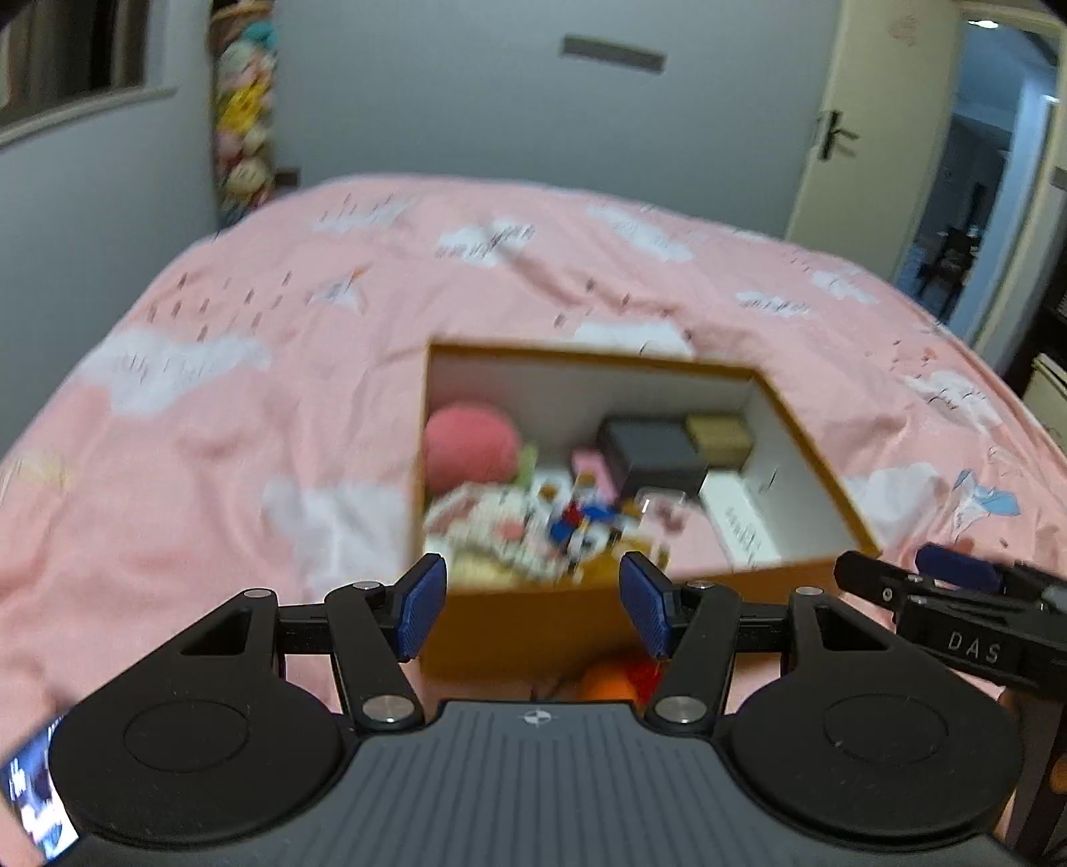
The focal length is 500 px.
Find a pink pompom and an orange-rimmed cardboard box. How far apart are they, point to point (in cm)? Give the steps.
Pink pompom: pixel (468, 441), depth ≈ 35.8 cm
Orange-rimmed cardboard box: pixel (783, 513), depth ≈ 37.6 cm
Gap across the image ≈ 26.2 cm
Depth gap = 37.6 - 35.8 = 1.8 cm
Distance = √(gap across the image² + depth gap²) = √(26.2² + 1.8²) = 26.3 cm
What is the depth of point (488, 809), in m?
0.044
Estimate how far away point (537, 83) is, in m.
1.616
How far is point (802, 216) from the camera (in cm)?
189.4
